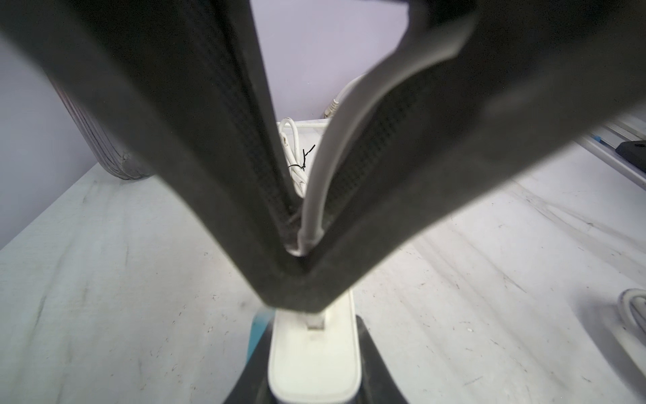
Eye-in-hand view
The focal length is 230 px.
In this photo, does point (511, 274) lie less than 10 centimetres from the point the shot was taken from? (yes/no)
no

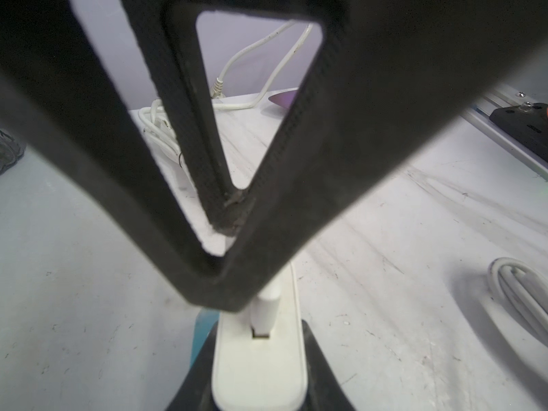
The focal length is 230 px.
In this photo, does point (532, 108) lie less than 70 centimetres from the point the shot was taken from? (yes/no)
yes

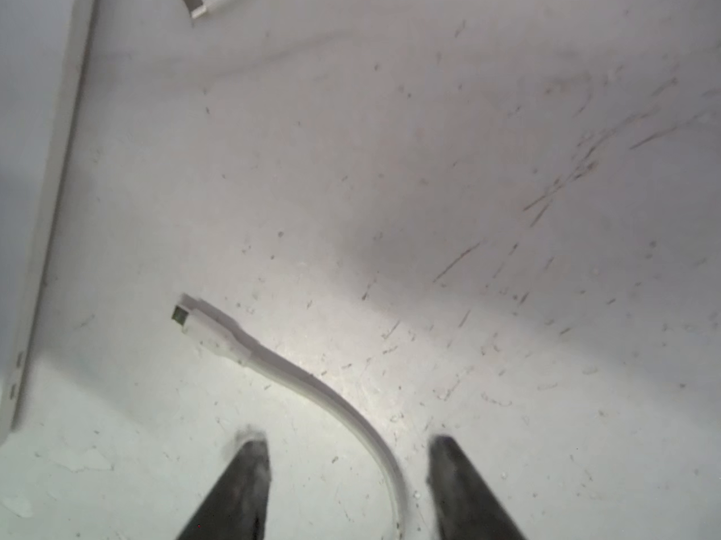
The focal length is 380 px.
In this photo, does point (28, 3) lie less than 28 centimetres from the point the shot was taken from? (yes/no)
yes

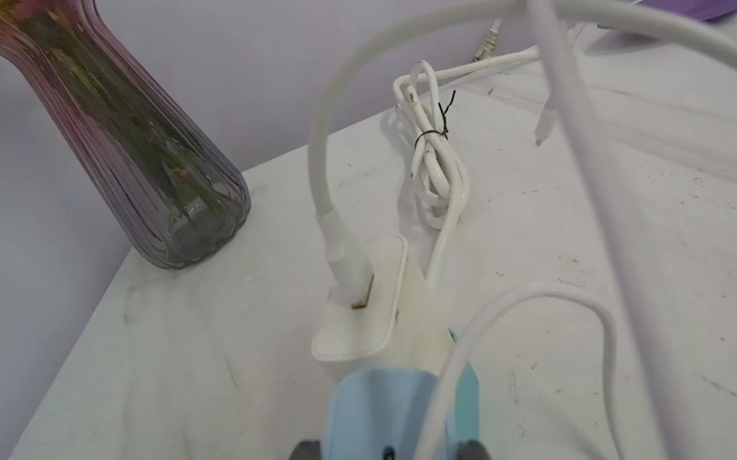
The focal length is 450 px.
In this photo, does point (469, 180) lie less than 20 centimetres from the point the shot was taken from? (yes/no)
no

